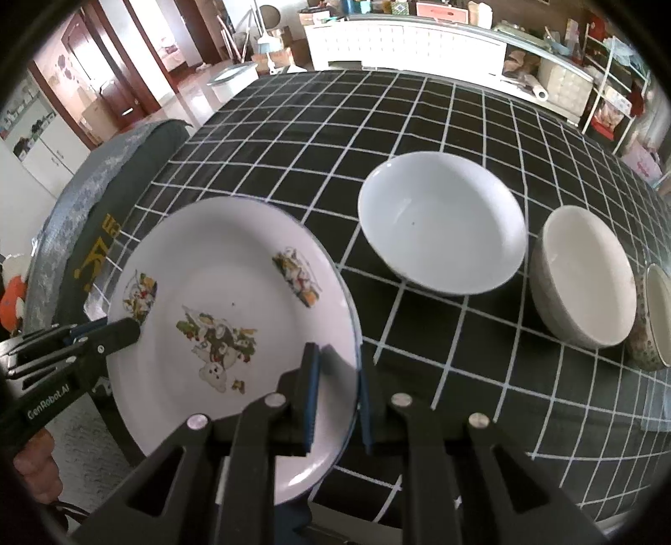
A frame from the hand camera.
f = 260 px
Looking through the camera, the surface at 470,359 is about 16.3 cm away.
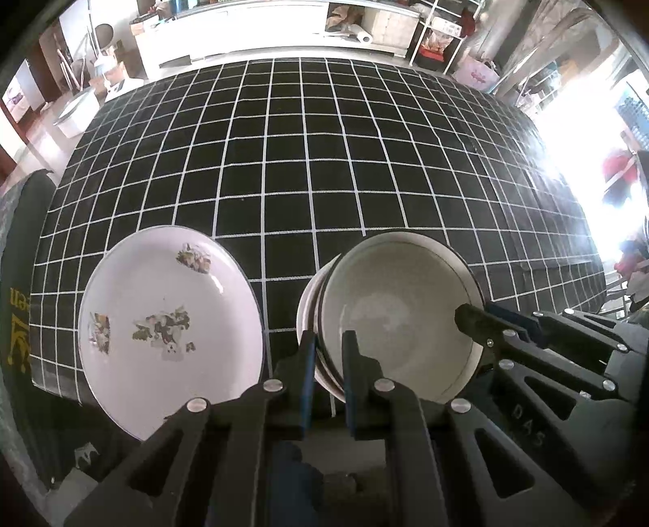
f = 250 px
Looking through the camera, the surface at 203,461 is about 4.7 cm away.
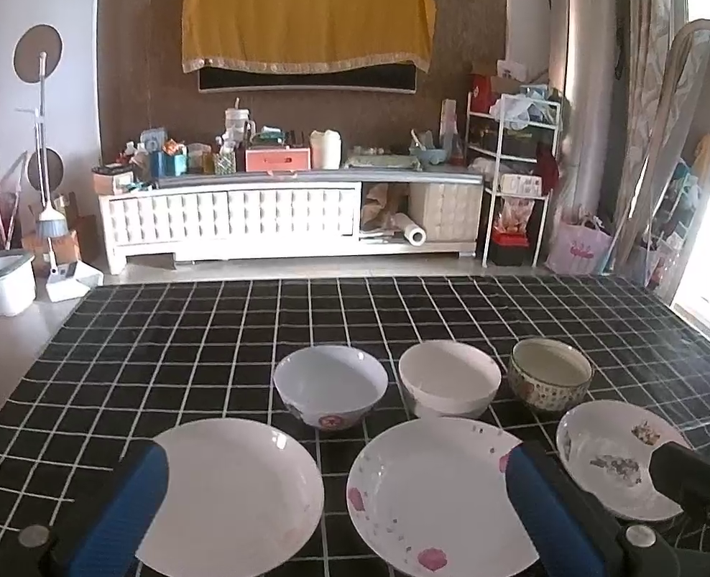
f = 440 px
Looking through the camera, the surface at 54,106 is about 174.1 cm away.
